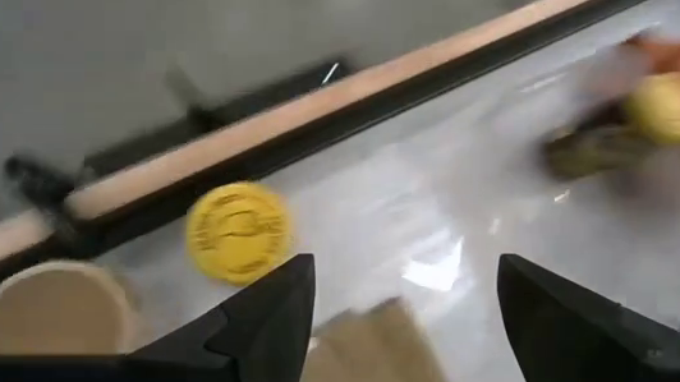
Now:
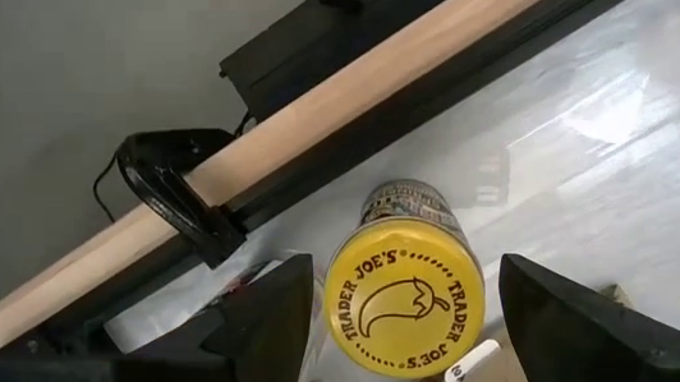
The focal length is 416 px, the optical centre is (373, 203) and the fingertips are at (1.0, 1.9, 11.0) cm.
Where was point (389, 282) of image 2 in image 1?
[232, 213]
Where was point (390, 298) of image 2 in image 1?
[232, 223]
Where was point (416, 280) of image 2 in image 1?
[250, 211]
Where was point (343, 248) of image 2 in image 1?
[198, 201]
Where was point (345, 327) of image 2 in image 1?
[199, 243]
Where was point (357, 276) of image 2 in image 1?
[209, 210]
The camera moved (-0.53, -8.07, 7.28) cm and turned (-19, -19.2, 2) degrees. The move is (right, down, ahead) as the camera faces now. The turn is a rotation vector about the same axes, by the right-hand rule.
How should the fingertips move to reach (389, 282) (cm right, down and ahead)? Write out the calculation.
Match in image 1: (232, 213)
Lens distortion: small
Without the rotation = (232, 213) rotated by (19, 19.2, -2) degrees = (373, 75)
Shift in y = 75 − 282 = -207 px
Pixels from centre = 75 − 203 = -128 px
Depth = (focal length × move down − pixels from centre × move ahead) ÷ shift = (416 × (-8.07) − (-128) × 7.28) ÷ (-207) = (-3357.12 − (-931.84)) ÷ (-207) = -2425.28 ÷ (-207) = 11.7 cm
Right of the camera = (x − centre x) × depth ÷ focal length = (389 − 373) × 11.7 ÷ 416 = 0.4 cm
Down from the camera = (y − centre y) × depth ÷ focal length = (282 − 203) × 11.7 ÷ 416 = 2.2 cm
Offset = (right, down, depth) − fingertips = (0.4, 2.2, 11.7) − (1.0, 1.9, 11.0) = (-0.6, 0.3, 0.7) cm
Is that point where the fingertips would close? maybe
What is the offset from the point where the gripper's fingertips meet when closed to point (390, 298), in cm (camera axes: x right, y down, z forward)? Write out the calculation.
Match in image 1: (232, 223)
Lens distortion: small
Without the rotation = (232, 223) rotated by (19, 19.2, -2) degrees = (374, 86)
Shift in y = 86 − 298 = -212 px
Pixels from centre = 86 − 203 = -117 px
Depth = (focal length × move down − pixels from centre × move ahead) ÷ shift = (416 × (-8.07) − (-117) × 7.28) ÷ (-212) = (-3357.12 − (-851.76)) ÷ (-212) = -2505.36 ÷ (-212) = 11.8 cm
Right of the camera = (x − centre x) × depth ÷ focal length = (390 − 373) × 11.8 ÷ 416 = 0.5 cm
Down from the camera = (y − centre y) × depth ÷ focal length = (298 − 203) × 11.8 ÷ 416 = 2.7 cm
Offset = (right, down, depth) − fingertips = (0.5, 2.7, 11.8) − (1.0, 1.9, 11.0) = (-0.5, 0.8, 0.8) cm
Is that point where the fingertips would close? maybe
